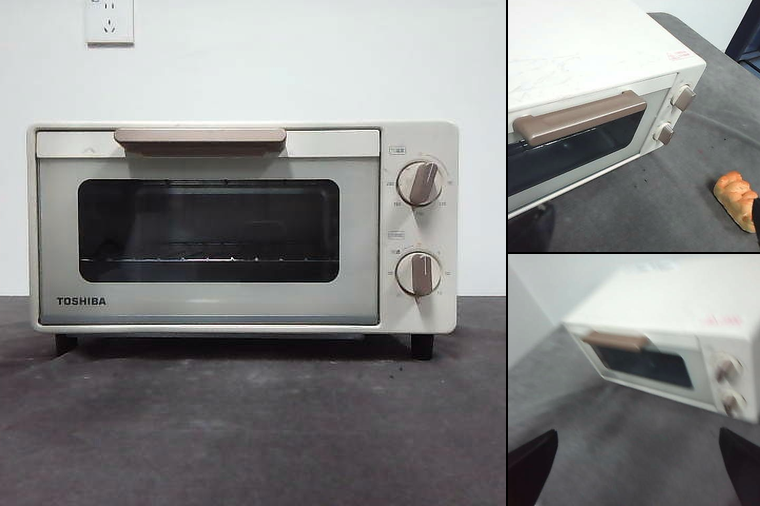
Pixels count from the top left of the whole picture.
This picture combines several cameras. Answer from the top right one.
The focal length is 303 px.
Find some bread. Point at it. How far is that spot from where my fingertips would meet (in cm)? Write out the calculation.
Where the fingertips would meet: pixel (656, 208), depth ~ 12.3 cm
Bread: pixel (738, 200), depth ~ 50.3 cm
Forward = object depth - fingertip depth = 50.3 - 12.3 = 38.0 cm
Right of the fingertips ~ 13.7 cm
Down from the fingertips ~ 7.7 cm
Distance = sqrt(forward**2 + right**2 + down**2) = sqrt(38.0**2 + 13.7**2 + 7.7**2) = 41.1 cm
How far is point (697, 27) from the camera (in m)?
1.413
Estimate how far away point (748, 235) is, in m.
0.506
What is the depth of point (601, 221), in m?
0.428
